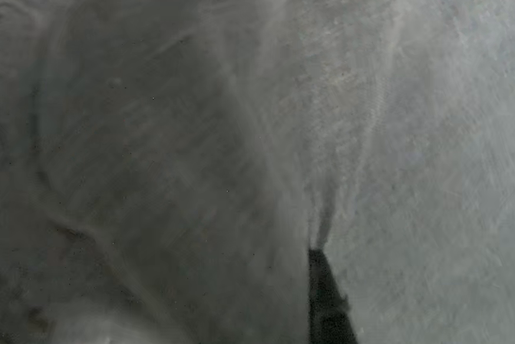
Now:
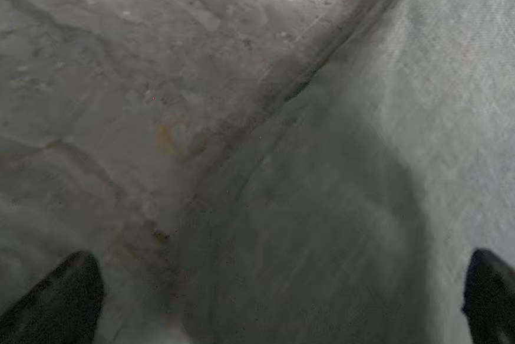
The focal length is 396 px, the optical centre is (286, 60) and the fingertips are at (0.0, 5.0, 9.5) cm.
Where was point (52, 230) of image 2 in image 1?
out of view
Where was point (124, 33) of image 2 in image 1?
[10, 97]
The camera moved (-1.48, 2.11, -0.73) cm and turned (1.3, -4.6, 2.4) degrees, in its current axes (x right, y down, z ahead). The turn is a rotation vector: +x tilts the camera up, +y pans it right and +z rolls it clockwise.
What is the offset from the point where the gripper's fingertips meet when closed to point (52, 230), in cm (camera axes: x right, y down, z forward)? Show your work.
Same point in image 1: out of view, so can't triangulate
Depth ≈ 9.8 cm
Right of the camera ≈ -5.8 cm
Down from the camera ≈ 3.9 cm
Offset = (right, down, depth) − fingertips = (-5.8, 3.9, 9.8) − (0.0, 5.0, 9.5) = (-5.8, -1.1, 0.3) cm
Between the fingers? no
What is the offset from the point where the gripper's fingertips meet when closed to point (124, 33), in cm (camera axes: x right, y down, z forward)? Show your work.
Same point in image 1: (10, 97)
Lens distortion: small
Without the rotation = (10, 97) rotated by (-1.3, 4.6, -2.4) degrees = (56, 114)
Disparity in y = 114 − 33 = 81 px
Pixels from centre = 114 − 60 = 54 px
Depth = (focal length × move down − pixels from centre × move ahead) / disparity = (396 × 2.11 − 54 × (-0.73)) / 81 = (835.56 − (-39.42)) / 81 = 874.98 / 81 = 10.8 cm
Right of the camera = (x − centre x) × depth / focal length = (124 − 286) × 10.8 / 396 = -4.4 cm
Down from the camera = (y − centre y) × depth / focal length = (33 − 60) × 10.8 / 396 = -0.7 cm
Offset = (right, down, depth) − fingertips = (-4.4, -0.7, 10.8) − (0.0, 5.0, 9.5) = (-4.4, -5.7, 1.3) cm
Between the fingers? no
